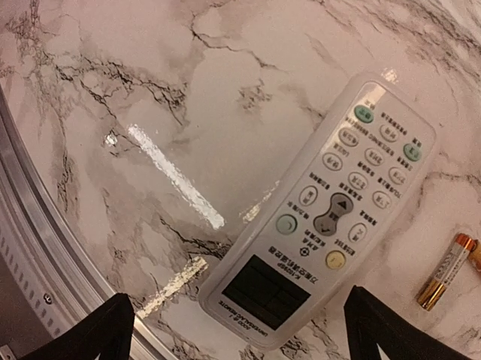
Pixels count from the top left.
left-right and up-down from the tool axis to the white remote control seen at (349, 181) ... right 41mm, up 46mm
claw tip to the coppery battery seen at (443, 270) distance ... 104mm
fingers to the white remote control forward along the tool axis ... 20mm
